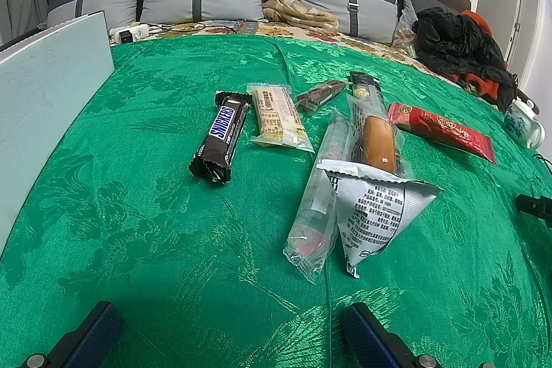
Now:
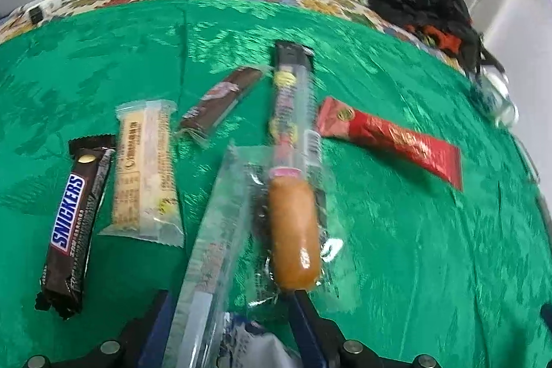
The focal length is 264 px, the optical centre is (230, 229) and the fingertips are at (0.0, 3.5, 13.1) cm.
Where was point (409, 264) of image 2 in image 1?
[465, 205]
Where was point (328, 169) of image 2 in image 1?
[398, 142]
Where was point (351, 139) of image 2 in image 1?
[412, 127]
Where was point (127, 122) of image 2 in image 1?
[260, 91]
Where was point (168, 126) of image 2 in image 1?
[290, 97]
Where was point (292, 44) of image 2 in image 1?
[363, 74]
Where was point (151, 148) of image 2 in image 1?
[283, 104]
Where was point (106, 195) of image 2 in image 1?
[245, 127]
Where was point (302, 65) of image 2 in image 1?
[372, 85]
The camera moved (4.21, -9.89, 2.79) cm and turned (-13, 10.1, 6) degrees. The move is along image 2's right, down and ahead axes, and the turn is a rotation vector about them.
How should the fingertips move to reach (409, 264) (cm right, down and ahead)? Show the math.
Same point in image 1: (465, 205)
Lens distortion: too large to triangulate
Depth ≈ 14.6 cm
Right of the camera ≈ 12.0 cm
Down from the camera ≈ 2.4 cm
From the fingertips = (right, down, depth) − fingertips = (12.0, 2.4, 14.6) − (0.0, 3.5, 13.1) = (12.0, -1.1, 1.5) cm
Between the fingers? no
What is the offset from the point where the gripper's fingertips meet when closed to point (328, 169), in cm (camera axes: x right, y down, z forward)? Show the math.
Same point in image 1: (398, 142)
Lens distortion: too large to triangulate
Depth ≈ 16.9 cm
Right of the camera ≈ 6.7 cm
Down from the camera ≈ -4.1 cm
From the fingertips = (right, down, depth) − fingertips = (6.7, -4.1, 16.9) − (0.0, 3.5, 13.1) = (6.7, -7.6, 3.8) cm
Between the fingers? no
